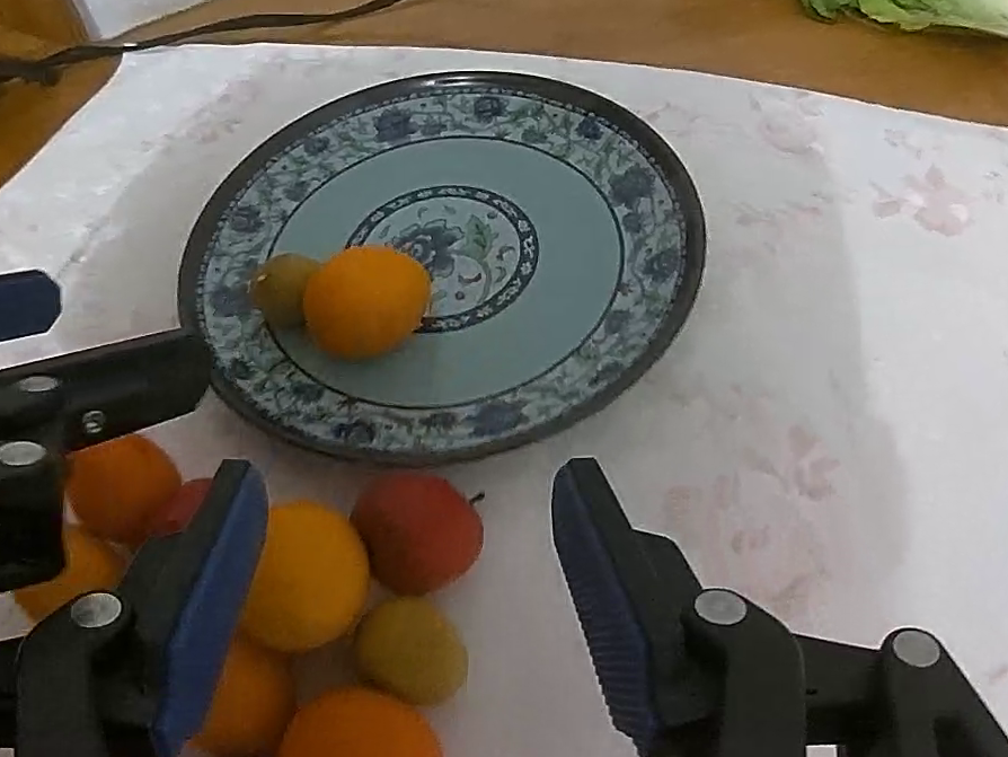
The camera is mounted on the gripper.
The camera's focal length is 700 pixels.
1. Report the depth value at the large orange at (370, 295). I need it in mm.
Measured from the camera, the large orange at (370, 295) is 194 mm away.
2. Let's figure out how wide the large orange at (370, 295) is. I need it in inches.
A grasp on the large orange at (370, 295) requires a jaw opening of about 1.4 in.
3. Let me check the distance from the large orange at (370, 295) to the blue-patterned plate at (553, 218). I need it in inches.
In the real scene, the large orange at (370, 295) and the blue-patterned plate at (553, 218) are separated by 3.1 in, point to point.
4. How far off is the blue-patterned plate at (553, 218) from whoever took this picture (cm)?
The camera sees the blue-patterned plate at (553, 218) at a depth of 23.7 cm.
